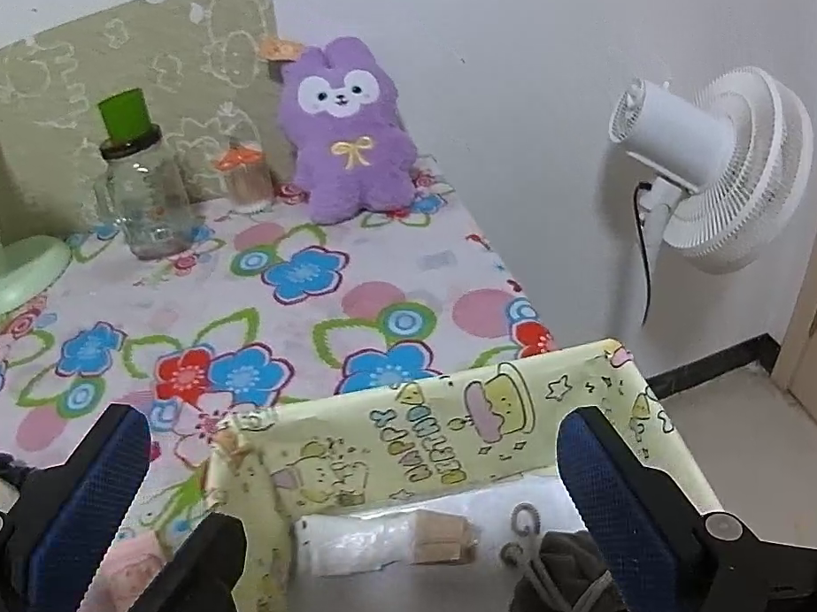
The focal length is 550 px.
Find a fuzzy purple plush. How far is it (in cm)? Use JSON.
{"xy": [339, 120], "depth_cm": 57.0}
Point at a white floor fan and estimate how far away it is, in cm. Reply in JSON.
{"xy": [733, 152], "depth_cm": 54.8}
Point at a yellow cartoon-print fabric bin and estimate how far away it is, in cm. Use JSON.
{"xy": [472, 428], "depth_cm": 24.8}
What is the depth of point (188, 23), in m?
0.599
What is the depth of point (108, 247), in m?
0.646
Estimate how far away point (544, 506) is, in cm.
25.9
